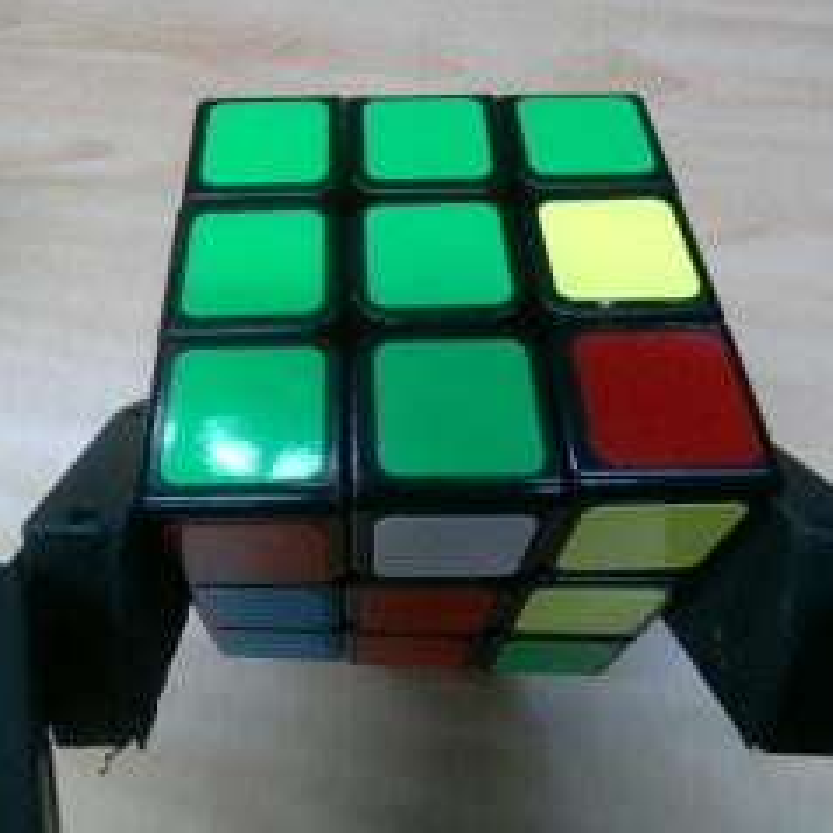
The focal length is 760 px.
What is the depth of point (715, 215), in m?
0.20
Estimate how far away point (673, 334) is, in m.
0.07
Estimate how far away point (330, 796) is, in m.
0.13
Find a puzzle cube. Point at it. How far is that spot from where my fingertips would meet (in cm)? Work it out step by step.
Where the fingertips would meet: at (401, 456), depth ≈ 11.2 cm
Puzzle cube: at (460, 446), depth ≈ 6.6 cm
Ahead = object depth − fingertip depth = 6.6 − 11.2 = -4.6 cm
Right of the fingertips ≈ 0.1 cm
Down from the fingertips ≈ -0.4 cm
Straight-line distance = √(ahead² + right² + down²) = √((-4.6)² + 0.1² + (-0.4)²) = 4.6 cm
